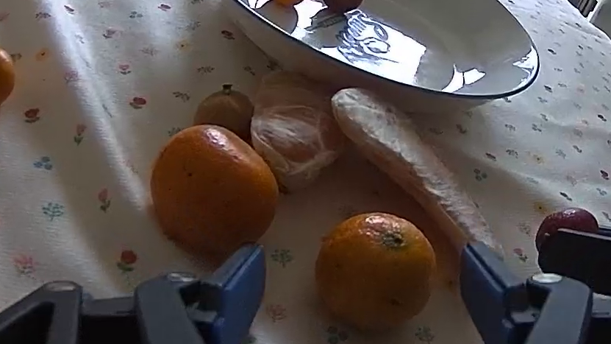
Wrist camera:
Is there more horizontal room between the plate at 430,38 and the right edge of the photo than between it and the left edge? Answer: no
Someone sees this photo reflected in a mirror. Which half, left or right, should they look at to find the part of the plate at 430,38? Answer: left
